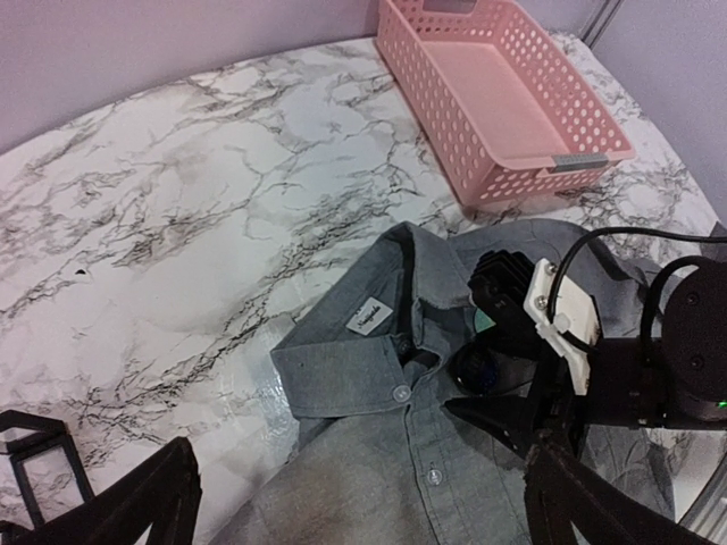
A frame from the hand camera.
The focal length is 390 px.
Q: Say which is nearer to the lens: point <92, 137> or point <350, 528>.
A: point <350, 528>
Q: If I'm looking through this camera, how far away is point <451, 416> (cm)?
A: 27.6
Q: Now determine: point <27, 341> or point <304, 511>, which is farther from the camera?
A: point <27, 341>
Q: Along the viewing direction, how far away is point <320, 393> (cm)?
A: 24.0
Q: From the camera, how far is point <80, 336> (cm)?
A: 26.0
Q: I need the actual distance from point <27, 341> to point <304, 511>, not the on-screen one. Measure in cm.
A: 27.4
